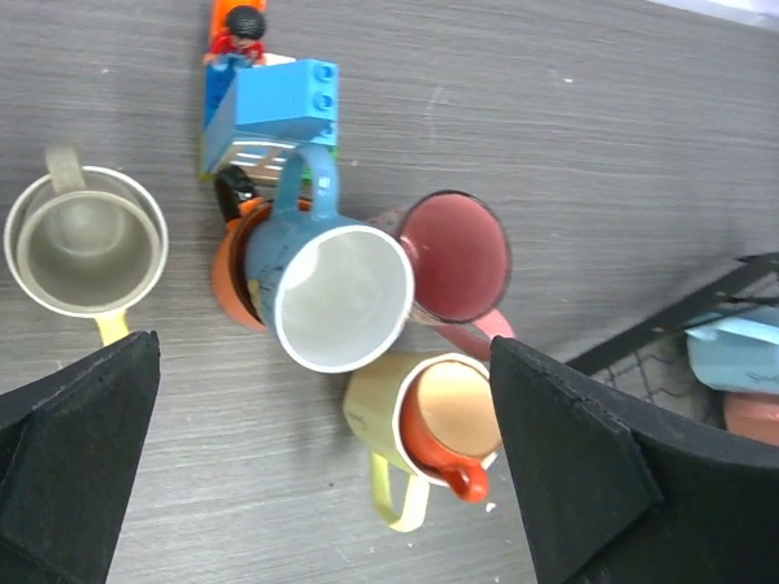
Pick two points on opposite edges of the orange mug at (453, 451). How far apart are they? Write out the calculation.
Real size ≈ 8.1 cm
Opposite edges: (434, 365), (465, 500)
Size in pixels = √((465 − 434)² + (500 − 365)²) = 139 px
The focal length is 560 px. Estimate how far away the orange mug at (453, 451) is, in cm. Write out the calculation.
Distance from the camera = focal length × real size / size in pixels = 560 × 8.1 / 139 = 32.6 cm
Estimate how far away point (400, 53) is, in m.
0.495
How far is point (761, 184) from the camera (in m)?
0.660
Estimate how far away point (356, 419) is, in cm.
40.5
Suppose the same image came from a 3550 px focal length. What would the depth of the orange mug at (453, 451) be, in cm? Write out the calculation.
Distance from the camera = focal length × real size / size in pixels = 3550 × 8.1 / 139 = 206.9 cm
